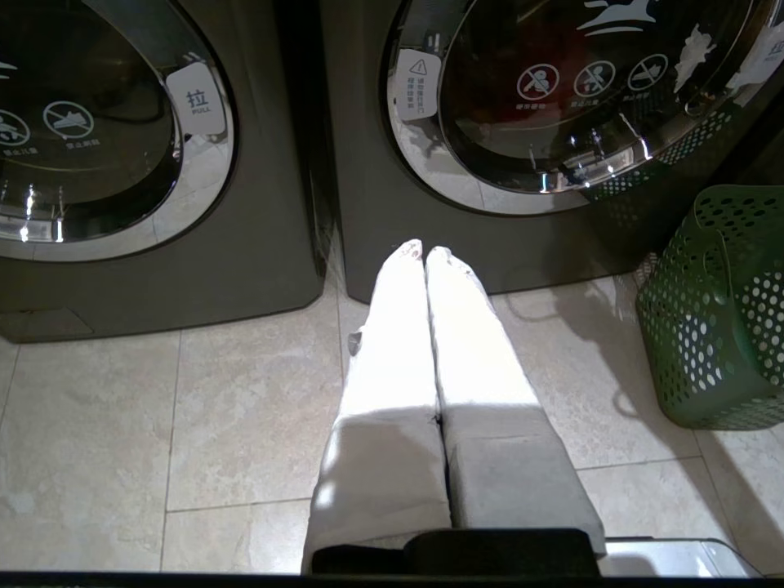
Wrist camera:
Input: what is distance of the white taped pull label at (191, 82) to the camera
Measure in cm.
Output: 62.6 cm
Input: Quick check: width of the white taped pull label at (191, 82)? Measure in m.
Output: 0.056 m
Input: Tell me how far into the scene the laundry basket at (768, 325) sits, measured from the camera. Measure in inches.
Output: 40.5 in
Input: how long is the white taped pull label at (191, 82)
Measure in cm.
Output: 8.8 cm
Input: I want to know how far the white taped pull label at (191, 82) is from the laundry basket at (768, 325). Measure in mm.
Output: 1107 mm
